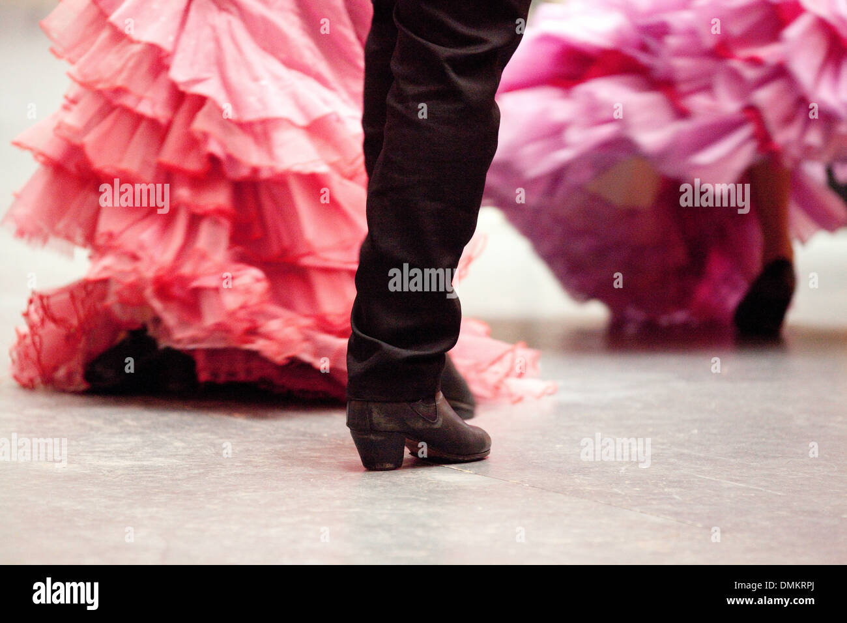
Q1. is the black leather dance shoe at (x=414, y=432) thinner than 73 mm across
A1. no

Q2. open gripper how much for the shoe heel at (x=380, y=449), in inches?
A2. Something like 2.5 in.

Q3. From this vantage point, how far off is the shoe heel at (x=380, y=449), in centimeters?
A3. The camera is 242.5 cm from the shoe heel at (x=380, y=449).

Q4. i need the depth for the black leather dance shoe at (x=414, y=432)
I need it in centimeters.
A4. It's about 243.1 cm away.

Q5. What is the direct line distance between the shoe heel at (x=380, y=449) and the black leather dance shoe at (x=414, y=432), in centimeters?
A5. I get 6.1 cm.

